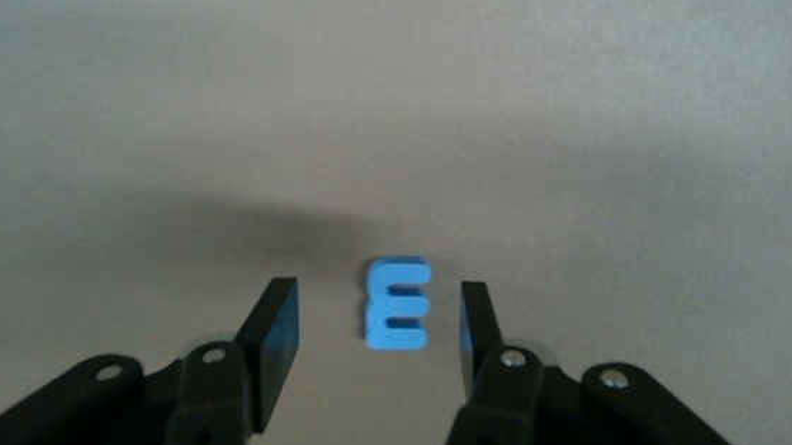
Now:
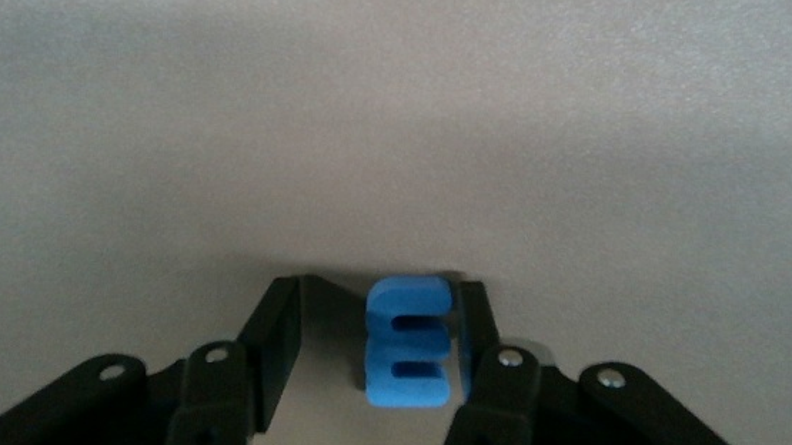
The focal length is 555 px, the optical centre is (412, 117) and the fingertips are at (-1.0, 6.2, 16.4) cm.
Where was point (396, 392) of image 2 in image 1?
[389, 339]
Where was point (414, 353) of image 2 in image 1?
[402, 311]
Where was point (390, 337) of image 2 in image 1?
[385, 300]
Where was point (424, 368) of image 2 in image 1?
[409, 322]
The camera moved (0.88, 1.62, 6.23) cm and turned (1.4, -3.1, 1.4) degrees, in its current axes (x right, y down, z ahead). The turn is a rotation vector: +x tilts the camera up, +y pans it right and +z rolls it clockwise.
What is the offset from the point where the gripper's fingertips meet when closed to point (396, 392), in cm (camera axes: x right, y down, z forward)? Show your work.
In image 1: (389, 339)
Lens distortion: small
With the camera's turn undone = (389, 339) rotated by (-1.4, 3.1, -1.4) degrees = (425, 355)
Shift in y = 355 - 392 = -37 px
Pixels from centre = 355 - 117 = 238 px
Depth = (focal length * move down - pixels from centre * move ahead) / shift = (555 * 1.62 - 238 * 6.23) / (-37) = (899.1 - 1482.74) / (-37) = -583.64 / (-37) = 15.8 cm
Right of the camera = (x - centre x) * depth / focal length = (396 - 412) * 15.8 / 555 = -0.5 cm
Down from the camera = (y - centre y) * depth / focal length = (392 - 117) * 15.8 / 555 = 7.8 cm
Offset = (right, down, depth) - fingertips = (-0.5, 7.8, 15.8) - (-1.0, 6.2, 16.4) = (0.5, 1.6, -0.6) cm
Is that point where the fingertips would close? maybe
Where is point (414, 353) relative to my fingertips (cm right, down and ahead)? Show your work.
In image 1: (402, 311)
Lens distortion: small
With the camera's turn undone = (402, 311) rotated by (-1.4, 3.1, -1.4) degrees = (437, 326)
Shift in y = 326 - 353 = -27 px
Pixels from centre = 326 - 117 = 209 px
Depth = (focal length * move down - pixels from centre * move ahead) / shift = (555 * 1.62 - 209 * 6.23) / (-27) = (899.1 - 1302.07) / (-27) = -402.97 / (-27) = 14.9 cm
Right of the camera = (x - centre x) * depth / focal length = (414 - 412) * 14.9 / 555 = 0.1 cm
Down from the camera = (y - centre y) * depth / focal length = (353 - 117) * 14.9 / 555 = 6.3 cm
Offset = (right, down, depth) - fingertips = (0.1, 6.3, 14.9) - (-1.0, 6.2, 16.4) = (1.1, 0.1, -1.5) cm
Is that point where the fingertips would close? yes
